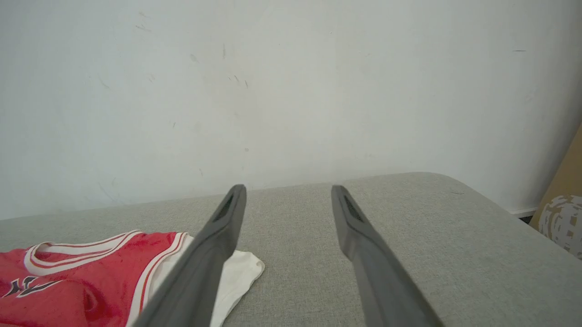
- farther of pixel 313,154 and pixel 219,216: Pixel 313,154.
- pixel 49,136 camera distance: 19.7 inches.
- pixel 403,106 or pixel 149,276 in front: Pixel 149,276.
